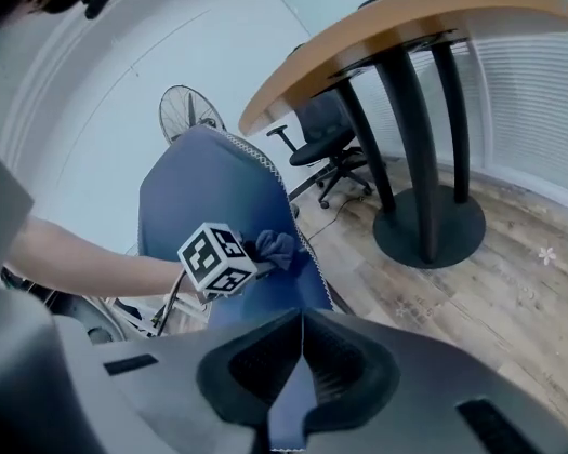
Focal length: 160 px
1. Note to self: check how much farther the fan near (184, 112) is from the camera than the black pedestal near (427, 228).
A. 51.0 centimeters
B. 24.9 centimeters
A
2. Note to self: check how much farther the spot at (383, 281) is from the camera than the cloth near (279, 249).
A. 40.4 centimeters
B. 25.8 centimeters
B
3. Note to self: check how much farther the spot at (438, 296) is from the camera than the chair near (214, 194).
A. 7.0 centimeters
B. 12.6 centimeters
A
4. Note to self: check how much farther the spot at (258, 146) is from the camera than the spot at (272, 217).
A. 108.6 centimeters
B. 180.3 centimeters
A
